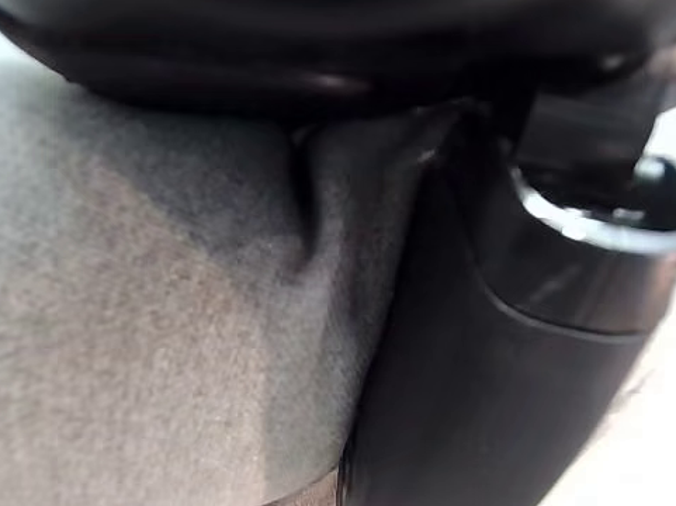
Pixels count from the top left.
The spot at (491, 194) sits 5 cm from the camera.
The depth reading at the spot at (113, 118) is 6 cm.
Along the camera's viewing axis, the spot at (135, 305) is 6 cm out.
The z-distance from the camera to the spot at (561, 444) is 6 cm.
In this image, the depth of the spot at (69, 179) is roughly 6 cm.
